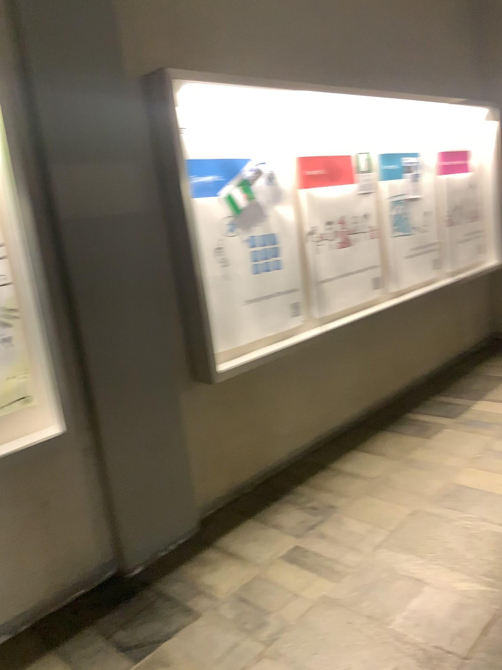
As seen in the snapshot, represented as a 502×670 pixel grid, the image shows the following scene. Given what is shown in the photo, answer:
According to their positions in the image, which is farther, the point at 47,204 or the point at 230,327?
the point at 230,327

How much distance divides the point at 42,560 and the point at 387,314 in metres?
2.70

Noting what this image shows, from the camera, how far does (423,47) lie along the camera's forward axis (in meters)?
4.08

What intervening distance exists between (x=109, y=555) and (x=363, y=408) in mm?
2036

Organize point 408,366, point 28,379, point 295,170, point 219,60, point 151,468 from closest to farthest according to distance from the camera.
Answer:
point 28,379, point 151,468, point 219,60, point 295,170, point 408,366

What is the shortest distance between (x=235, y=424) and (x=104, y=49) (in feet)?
6.32

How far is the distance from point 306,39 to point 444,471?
2756 millimetres

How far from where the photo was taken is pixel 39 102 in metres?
2.05

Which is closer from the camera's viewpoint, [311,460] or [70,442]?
[70,442]

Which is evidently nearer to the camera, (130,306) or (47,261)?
(47,261)

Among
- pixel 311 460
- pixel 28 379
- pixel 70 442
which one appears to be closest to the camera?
pixel 28 379

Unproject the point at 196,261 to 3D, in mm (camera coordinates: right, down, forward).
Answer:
(-256, -314, 2668)

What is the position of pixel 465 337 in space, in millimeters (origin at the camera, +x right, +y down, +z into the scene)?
(1796, 83, 4656)

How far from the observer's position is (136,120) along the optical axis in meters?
2.44

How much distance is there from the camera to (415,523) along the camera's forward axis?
8.68 ft

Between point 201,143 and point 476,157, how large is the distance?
2606 mm

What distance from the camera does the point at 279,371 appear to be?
3.31 m

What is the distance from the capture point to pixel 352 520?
2.74m

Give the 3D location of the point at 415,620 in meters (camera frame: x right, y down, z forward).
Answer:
(0.61, 1.07, 2.05)

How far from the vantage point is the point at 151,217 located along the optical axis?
2.47 m

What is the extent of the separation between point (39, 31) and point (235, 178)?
41.4 inches

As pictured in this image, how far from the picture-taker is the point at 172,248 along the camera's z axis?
2617 mm

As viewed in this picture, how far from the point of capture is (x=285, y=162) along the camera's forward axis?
10.5 feet
